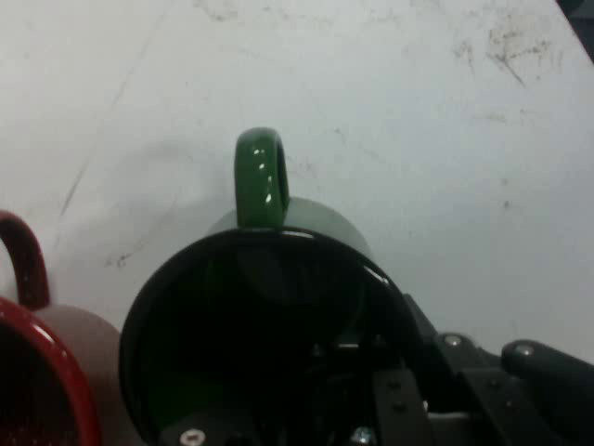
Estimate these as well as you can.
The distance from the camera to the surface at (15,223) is 23.8cm.
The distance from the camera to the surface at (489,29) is 26.9cm.
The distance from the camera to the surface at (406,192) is 25.7cm.
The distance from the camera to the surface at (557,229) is 25.7cm.
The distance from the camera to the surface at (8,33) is 26.1cm.
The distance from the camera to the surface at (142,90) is 25.9cm.
